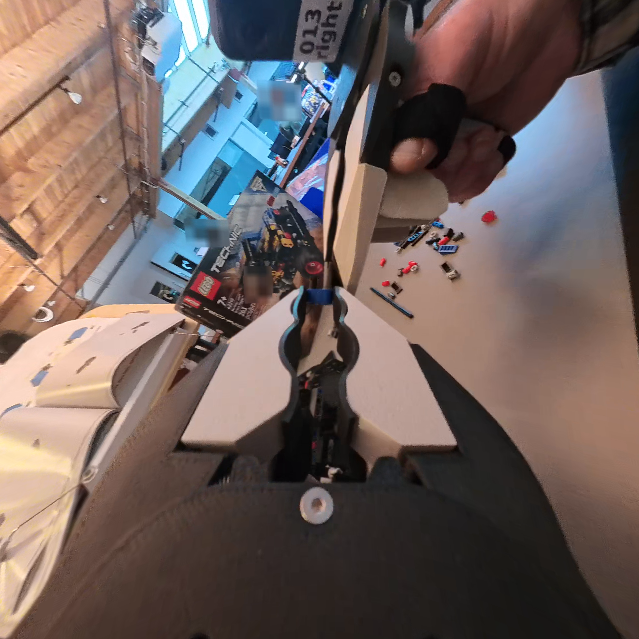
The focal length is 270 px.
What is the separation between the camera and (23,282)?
4398 mm

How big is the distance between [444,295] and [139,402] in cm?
36.6

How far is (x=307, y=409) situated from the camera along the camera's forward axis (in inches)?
8.53

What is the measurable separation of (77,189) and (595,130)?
6.435 meters

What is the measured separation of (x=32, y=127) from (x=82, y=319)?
4732 mm

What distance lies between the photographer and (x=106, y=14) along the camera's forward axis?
10.326 ft

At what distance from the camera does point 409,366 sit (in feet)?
0.280

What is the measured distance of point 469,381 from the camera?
0.609 feet

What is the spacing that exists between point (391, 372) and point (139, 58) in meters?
5.193

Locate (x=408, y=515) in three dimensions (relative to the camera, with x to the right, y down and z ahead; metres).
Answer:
(0.016, 0.035, 0.048)

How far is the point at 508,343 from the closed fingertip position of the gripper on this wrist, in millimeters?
131

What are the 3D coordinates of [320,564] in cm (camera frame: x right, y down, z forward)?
(0.0, 3.9, 4.2)

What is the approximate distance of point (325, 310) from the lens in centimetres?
43.2

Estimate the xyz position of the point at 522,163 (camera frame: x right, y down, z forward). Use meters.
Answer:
(0.181, -0.139, 0.240)

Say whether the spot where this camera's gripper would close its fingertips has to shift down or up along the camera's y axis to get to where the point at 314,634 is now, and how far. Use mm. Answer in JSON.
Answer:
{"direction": "down", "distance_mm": 58}

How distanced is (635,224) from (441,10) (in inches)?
58.79

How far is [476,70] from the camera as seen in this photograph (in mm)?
134

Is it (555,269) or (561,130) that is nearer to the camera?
(555,269)

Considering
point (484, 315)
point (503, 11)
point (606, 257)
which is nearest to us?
point (503, 11)

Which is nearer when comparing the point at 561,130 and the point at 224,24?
the point at 224,24

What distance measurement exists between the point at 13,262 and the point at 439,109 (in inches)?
233.42

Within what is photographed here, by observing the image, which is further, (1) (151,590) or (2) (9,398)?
(2) (9,398)

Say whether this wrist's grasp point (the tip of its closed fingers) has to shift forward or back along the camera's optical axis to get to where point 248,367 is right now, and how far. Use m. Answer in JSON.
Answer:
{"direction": "back", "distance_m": 0.067}

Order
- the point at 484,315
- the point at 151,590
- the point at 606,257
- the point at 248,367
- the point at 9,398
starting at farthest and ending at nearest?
the point at 9,398, the point at 484,315, the point at 606,257, the point at 248,367, the point at 151,590

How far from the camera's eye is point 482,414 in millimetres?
70

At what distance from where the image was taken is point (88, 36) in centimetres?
300.6

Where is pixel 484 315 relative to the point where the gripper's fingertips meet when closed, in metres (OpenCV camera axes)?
(0.123, 0.012, 0.049)
